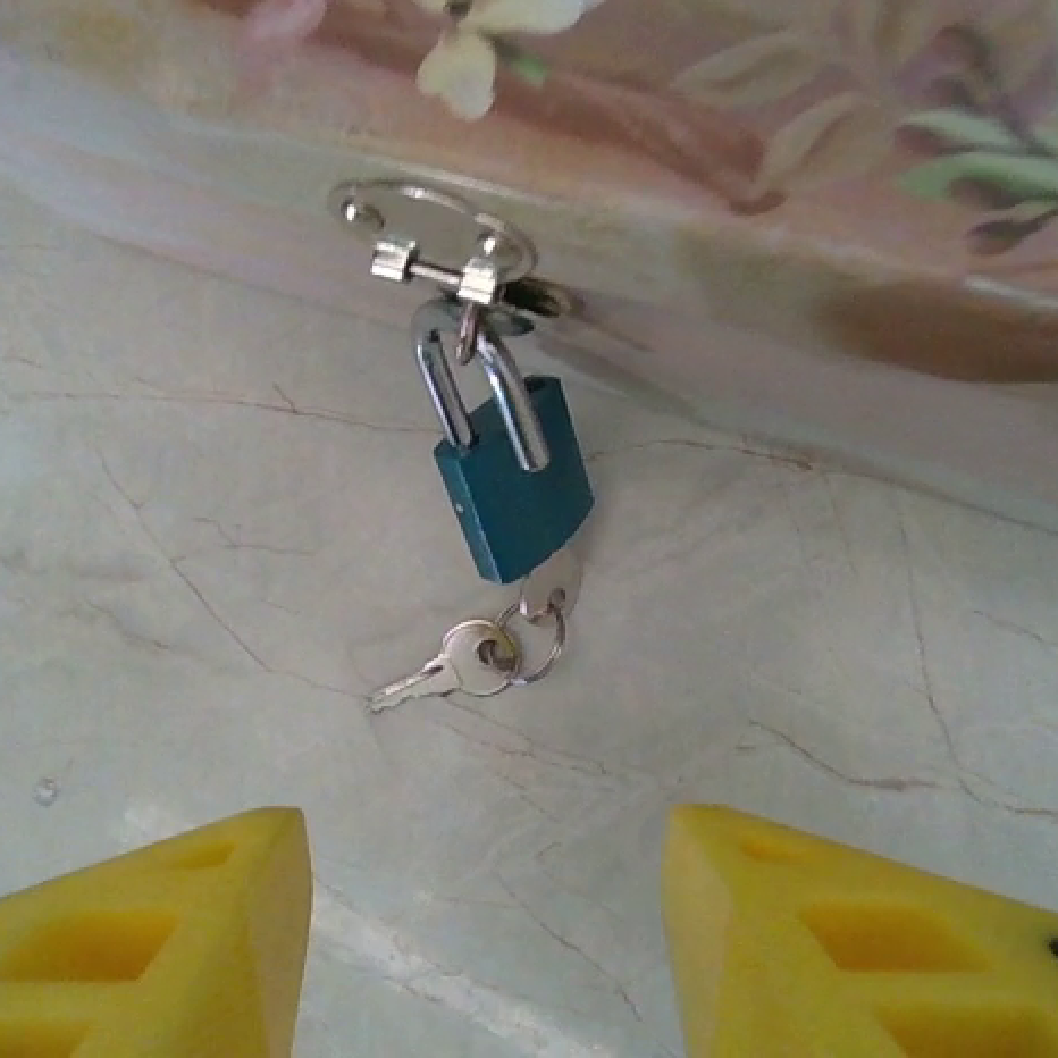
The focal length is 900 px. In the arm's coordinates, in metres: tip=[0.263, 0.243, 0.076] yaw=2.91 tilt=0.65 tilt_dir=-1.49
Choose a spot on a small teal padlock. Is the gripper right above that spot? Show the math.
Small teal padlock: at (514, 502)
Spot straight below the gripper: (567, 770)
Offset right in the picture ~ -0.003 m
Offset up in the picture ~ 0.043 m
Picture right, in the arm's axes = (cos(yaw), sin(yaw)) = (cos(2.91), sin(2.91)) = (-0.973, 0.230)
Picture up, in the arm's axes = (-sin(yaw), cos(yaw)) = (-0.230, -0.973)
Move = offset right * picture right + offset up * picture up = -0.003 * (-0.973, 0.230) + 0.043 * (-0.230, -0.973) = (-0.007, -0.043) m
Target = tip + move = (0.263, 0.243) + (-0.007, -0.043) = (0.256, 0.200) m
Distance to move = sqrt((-0.007)**2 + (-0.043)**2) = 0.044 m
Lined up (within 0.02 m)? 0.044 >= 0.02, so no
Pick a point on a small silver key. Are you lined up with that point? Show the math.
Small silver key: at (437, 679)
Spot straight below the gripper: (567, 770)
Offset right in the picture ~ -0.023 m
Offset up in the picture ~ 0.016 m
Picture right, in the arm's axes = (cos(yaw), sin(yaw)) = (cos(2.91), sin(2.91)) = (-0.973, 0.230)
Picture up, in the arm's axes = (-sin(yaw), cos(yaw)) = (-0.230, -0.973)
Move = offset right * picture right + offset up * picture up = -0.023 * (-0.973, 0.230) + 0.016 * (-0.230, -0.973) = (0.019, -0.021) m
Target = tip + move = (0.263, 0.243) + (0.019, -0.021) = (0.282, 0.222) m
Distance to move = sqrt(0.019**2 + (-0.021)**2) = 0.028 m
Lined up (within 0.02 m)? 0.028 >= 0.02, so no
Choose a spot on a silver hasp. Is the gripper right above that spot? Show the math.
Silver hasp: at (437, 250)
Spot straight below the gripper: (567, 770)
Offset right in the picture ~ -0.003 m
Offset up in the picture ~ 0.063 m
Picture right, in the arm's axes = (cos(yaw), sin(yaw)) = (cos(2.91), sin(2.91)) = (-0.973, 0.230)
Picture up, in the arm's axes = (-sin(yaw), cos(yaw)) = (-0.230, -0.973)
Move = offset right * picture right + offset up * picture up = -0.003 * (-0.973, 0.230) + 0.063 * (-0.230, -0.973) = (-0.012, -0.062) m
Target = tip + move = (0.263, 0.243) + (-0.012, -0.062) = (0.251, 0.181) m
Distance to move = sqrt((-0.012)**2 + (-0.062)**2) = 0.063 m
Lined up (within 0.02 m)? 0.063 >= 0.02, so no
